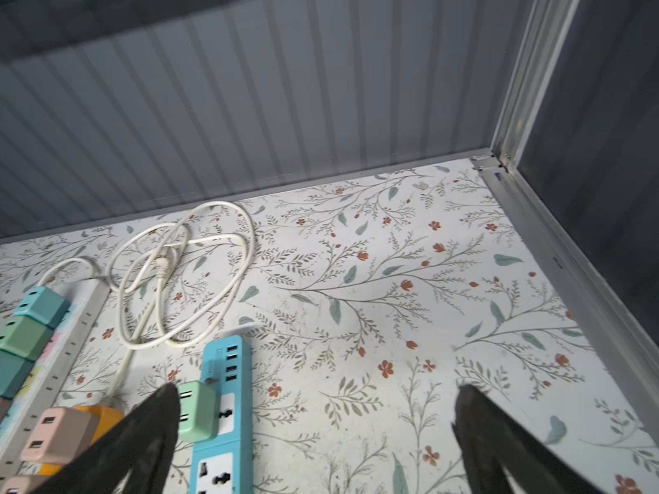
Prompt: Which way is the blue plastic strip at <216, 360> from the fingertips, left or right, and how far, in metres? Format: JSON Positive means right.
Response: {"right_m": -0.124}

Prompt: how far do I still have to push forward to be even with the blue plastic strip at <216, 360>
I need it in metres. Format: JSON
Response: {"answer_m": 0.171}

